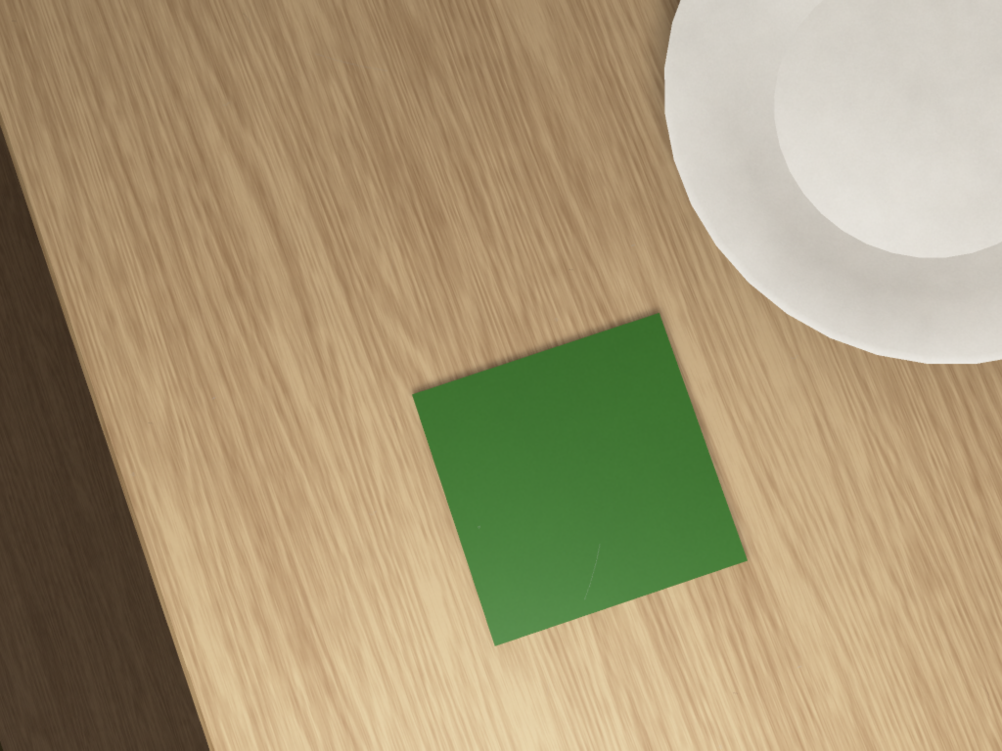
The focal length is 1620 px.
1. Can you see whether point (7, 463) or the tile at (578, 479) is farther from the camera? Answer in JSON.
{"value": "point (7, 463)"}
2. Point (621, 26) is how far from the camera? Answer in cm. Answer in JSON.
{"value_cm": 60.5}
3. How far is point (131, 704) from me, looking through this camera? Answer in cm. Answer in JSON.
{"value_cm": 120.6}
